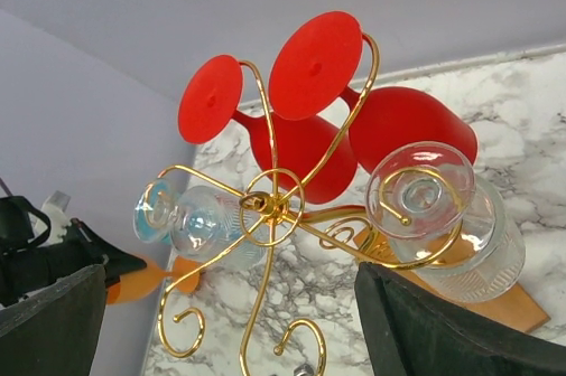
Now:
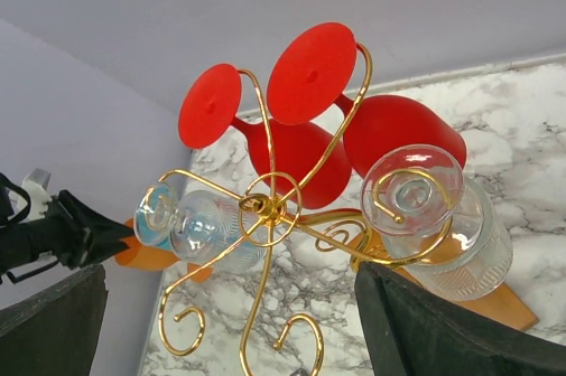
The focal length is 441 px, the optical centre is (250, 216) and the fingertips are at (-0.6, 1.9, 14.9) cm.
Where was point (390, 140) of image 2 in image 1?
[398, 135]
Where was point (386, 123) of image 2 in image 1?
[393, 117]
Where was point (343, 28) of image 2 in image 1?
[348, 17]
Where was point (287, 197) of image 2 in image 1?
[289, 194]
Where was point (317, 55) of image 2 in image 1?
[321, 46]
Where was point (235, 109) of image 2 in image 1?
[237, 101]
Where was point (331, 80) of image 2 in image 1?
[335, 72]
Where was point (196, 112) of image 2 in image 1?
[196, 106]
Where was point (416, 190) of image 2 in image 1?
[425, 190]
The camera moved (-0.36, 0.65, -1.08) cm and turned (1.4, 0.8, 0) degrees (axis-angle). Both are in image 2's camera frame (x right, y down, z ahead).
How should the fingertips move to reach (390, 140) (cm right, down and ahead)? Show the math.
Same point in image 1: (398, 135)
Lens distortion: small
Without the rotation = (398, 135) rotated by (-1.4, -0.8, 0) degrees = (391, 146)
Disparity in y = 146 - 140 = 6 px, too small to triangulate
Estimated depth: about 33.6 cm
Right of the camera: about 10.8 cm
Down from the camera: about -5.9 cm
Offset = (right, down, depth) - fingertips = (10.8, -5.9, 33.6) - (-0.6, 1.9, 14.9) = (11.4, -7.8, 18.7) cm
Between the fingers? no
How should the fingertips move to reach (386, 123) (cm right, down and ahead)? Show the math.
Same point in image 1: (393, 117)
Lens distortion: small
Without the rotation = (393, 117) rotated by (-1.4, -0.8, 0) degrees = (386, 129)
Disparity in y = 129 - 123 = 6 px, too small to triangulate
Estimated depth: about 33.4 cm
Right of the camera = (x - centre x) * depth / focal length = (386 - 250) * 33.4 / 441 = 10.3 cm
Down from the camera = (y - centre y) * depth / focal length = (123 - 216) * 33.4 / 441 = -7.0 cm
Offset = (right, down, depth) - fingertips = (10.3, -7.0, 33.4) - (-0.6, 1.9, 14.9) = (10.9, -8.9, 18.5) cm
Between the fingers? no
